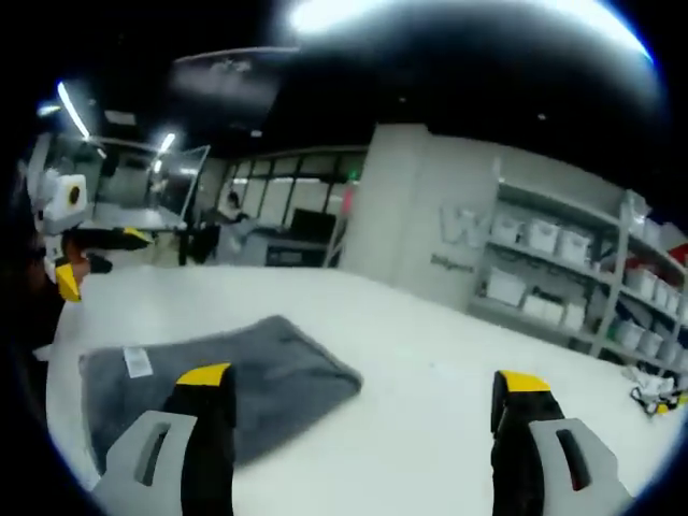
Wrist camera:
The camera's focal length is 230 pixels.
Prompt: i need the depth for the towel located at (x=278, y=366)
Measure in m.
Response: Roughly 0.260 metres.

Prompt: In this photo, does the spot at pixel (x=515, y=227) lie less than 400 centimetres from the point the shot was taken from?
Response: Yes.

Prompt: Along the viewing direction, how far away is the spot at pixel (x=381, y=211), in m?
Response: 2.987 metres.

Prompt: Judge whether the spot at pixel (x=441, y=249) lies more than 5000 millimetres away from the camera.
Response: No.

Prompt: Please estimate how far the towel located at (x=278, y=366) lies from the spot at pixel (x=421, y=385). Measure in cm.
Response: approx 23.4 centimetres

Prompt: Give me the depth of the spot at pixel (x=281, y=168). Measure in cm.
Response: Roughly 491.4 centimetres.

